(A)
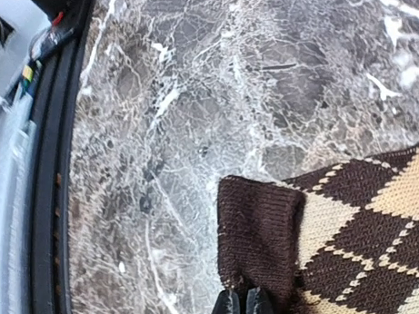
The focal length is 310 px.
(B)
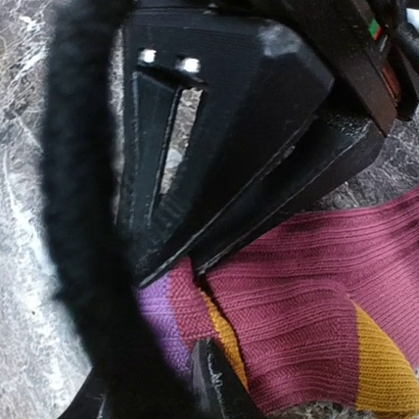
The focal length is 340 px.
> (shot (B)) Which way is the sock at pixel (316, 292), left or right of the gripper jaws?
right
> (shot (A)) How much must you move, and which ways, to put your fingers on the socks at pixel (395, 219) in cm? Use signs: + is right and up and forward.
(+4.9, +2.8, +0.9)
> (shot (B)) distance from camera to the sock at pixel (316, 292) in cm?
10.2
